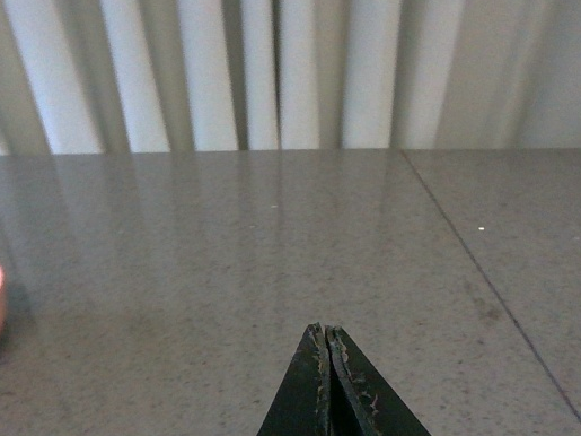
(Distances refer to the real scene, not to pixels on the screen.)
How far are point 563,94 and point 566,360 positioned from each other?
52.0 centimetres

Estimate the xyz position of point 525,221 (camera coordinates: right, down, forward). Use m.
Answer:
(0.259, 0.005, 0.505)

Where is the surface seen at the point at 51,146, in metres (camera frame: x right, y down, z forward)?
(-0.365, -0.110, 0.671)

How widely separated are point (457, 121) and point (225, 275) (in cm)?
47.9

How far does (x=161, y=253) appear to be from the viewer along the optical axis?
0.44m

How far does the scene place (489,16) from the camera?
636mm

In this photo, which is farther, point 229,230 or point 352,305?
point 229,230

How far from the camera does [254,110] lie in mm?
662

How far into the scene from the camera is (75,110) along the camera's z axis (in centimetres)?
64.7

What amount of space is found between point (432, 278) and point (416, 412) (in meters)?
0.15

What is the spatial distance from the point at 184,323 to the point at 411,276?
204mm

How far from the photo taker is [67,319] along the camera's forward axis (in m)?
0.35

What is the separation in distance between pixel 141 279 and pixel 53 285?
78 millimetres

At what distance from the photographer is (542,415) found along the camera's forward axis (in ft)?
0.92

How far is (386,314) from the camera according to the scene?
360 mm

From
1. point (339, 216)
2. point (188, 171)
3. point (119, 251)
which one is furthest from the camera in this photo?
point (188, 171)

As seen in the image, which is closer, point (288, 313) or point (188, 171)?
point (288, 313)

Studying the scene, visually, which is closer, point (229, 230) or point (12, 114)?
point (229, 230)

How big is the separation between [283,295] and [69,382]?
0.17m

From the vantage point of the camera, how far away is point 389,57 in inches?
25.28

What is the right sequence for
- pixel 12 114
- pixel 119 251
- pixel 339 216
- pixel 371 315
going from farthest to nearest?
1. pixel 12 114
2. pixel 339 216
3. pixel 119 251
4. pixel 371 315

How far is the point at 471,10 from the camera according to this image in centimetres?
62.7

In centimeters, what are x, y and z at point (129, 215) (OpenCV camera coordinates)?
(-18.5, -0.3, 50.9)
